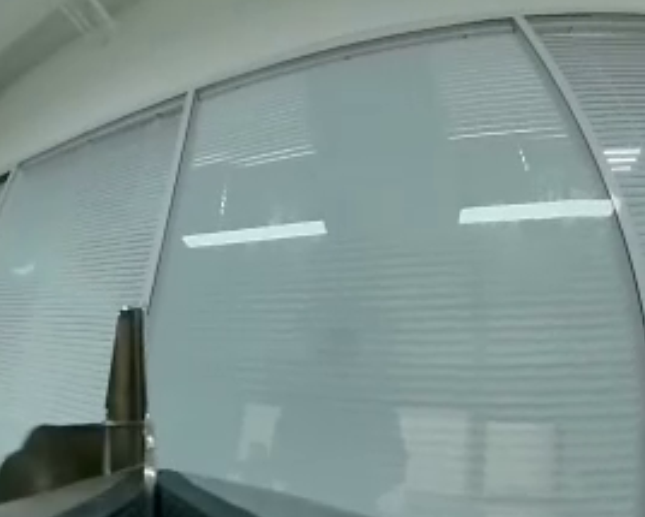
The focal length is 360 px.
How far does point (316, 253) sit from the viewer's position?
87.8 cm

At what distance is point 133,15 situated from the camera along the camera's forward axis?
1.933 metres

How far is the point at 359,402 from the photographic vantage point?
70.3cm

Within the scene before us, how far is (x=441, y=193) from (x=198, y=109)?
87.5cm

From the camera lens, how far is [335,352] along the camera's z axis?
75.9 centimetres

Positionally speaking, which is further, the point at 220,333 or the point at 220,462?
the point at 220,333

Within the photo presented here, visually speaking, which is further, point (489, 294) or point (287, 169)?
point (287, 169)

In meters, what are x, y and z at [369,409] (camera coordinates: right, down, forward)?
(0.101, 0.279, 0.694)

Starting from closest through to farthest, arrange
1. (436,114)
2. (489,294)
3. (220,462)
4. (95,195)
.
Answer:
(220,462)
(489,294)
(436,114)
(95,195)

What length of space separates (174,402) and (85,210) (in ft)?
2.795

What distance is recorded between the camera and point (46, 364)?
0.841 m

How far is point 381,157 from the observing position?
0.980m

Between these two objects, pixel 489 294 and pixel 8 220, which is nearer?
pixel 489 294

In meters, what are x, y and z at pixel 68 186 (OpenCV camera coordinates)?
(-1.013, -0.337, 1.250)

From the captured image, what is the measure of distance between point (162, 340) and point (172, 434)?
0.777ft

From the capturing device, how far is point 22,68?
2.154 m

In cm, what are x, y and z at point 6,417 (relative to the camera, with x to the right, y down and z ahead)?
(-94.4, 51.0, 76.7)

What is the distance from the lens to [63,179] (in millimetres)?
1288

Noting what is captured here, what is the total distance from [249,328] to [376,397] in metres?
0.308

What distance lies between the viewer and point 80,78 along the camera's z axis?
1716 millimetres

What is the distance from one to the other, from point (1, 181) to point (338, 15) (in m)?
1.965

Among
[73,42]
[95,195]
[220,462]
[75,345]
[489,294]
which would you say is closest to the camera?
[220,462]

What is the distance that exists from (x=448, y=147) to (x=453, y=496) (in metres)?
0.752
